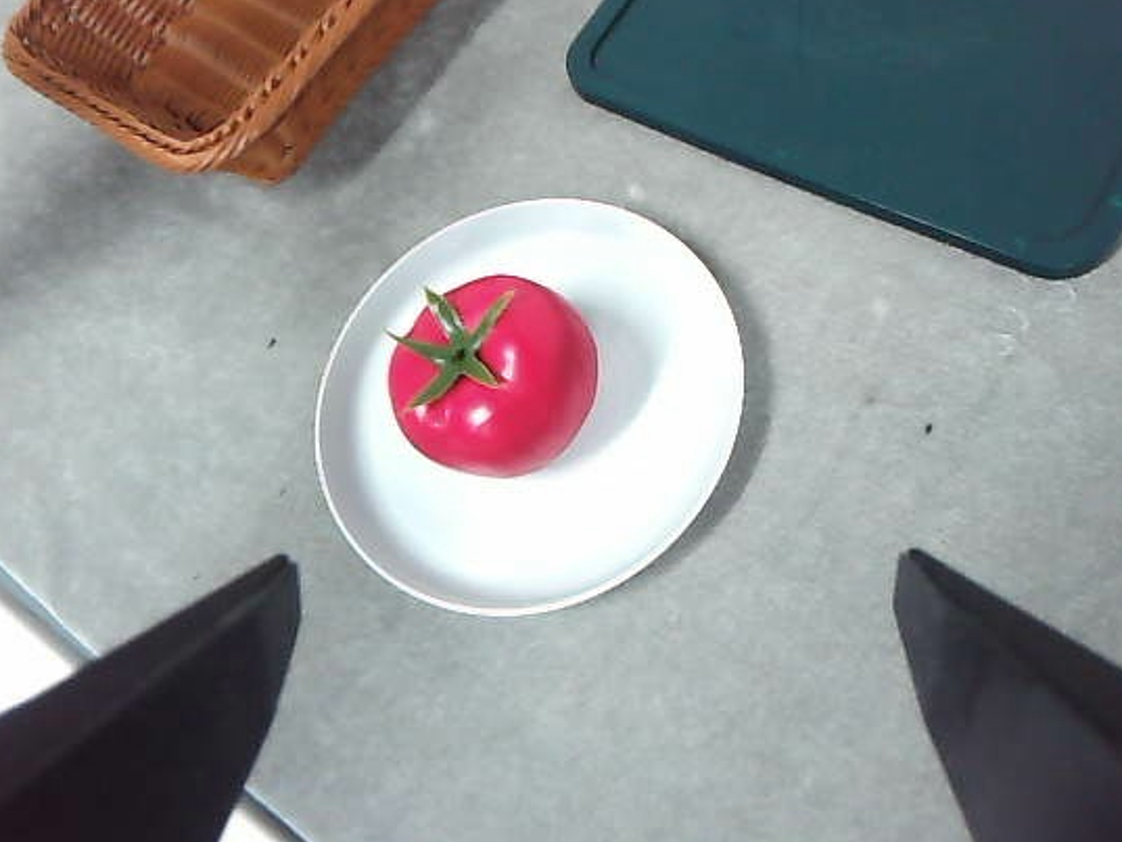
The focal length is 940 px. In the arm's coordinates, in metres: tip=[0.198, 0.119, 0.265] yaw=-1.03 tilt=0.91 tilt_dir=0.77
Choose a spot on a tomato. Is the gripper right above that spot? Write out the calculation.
Tomato: at (500, 375)
Spot straight below the gripper: (784, 770)
Gap right in the picture ~ -0.085 m
Gap up in the picture ~ 0.127 m
Picture right, in the arm's axes = (cos(yaw), sin(yaw)) = (cos(-1.03), sin(-1.03)) = (0.515, -0.857)
Picture up, in the arm's axes = (-sin(yaw), cos(yaw)) = (0.857, 0.515)
Move = gap right * picture right + gap up * picture up = -0.085 * (0.515, -0.857) + 0.127 * (0.857, 0.515) = (0.065, 0.138) m
New position = tip + move = (0.198, 0.119) + (0.065, 0.138) = (0.263, 0.257) m
Distance to move = sqrt(0.065**2 + 0.138**2) = 0.153 m
Lined up (within 0.02 m)? 0.153 >= 0.02, so no
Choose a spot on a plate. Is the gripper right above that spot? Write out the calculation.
Plate: at (657, 456)
Spot straight below the gripper: (784, 770)
Gap right in the picture ~ -0.040 m
Gap up in the picture ~ 0.115 m
Picture right, in the arm's axes = (cos(yaw), sin(yaw)) = (cos(-1.03), sin(-1.03)) = (0.515, -0.857)
Picture up, in the arm's axes = (-sin(yaw), cos(yaw)) = (0.857, 0.515)
Move = gap right * picture right + gap up * picture up = -0.040 * (0.515, -0.857) + 0.115 * (0.857, 0.515) = (0.078, 0.094) m
New position = tip + move = (0.198, 0.119) + (0.078, 0.094) = (0.276, 0.213) m
Distance to move = sqrt(0.078**2 + 0.094**2) = 0.122 m
Lined up (within 0.02 m)? 0.122 >= 0.02, so no
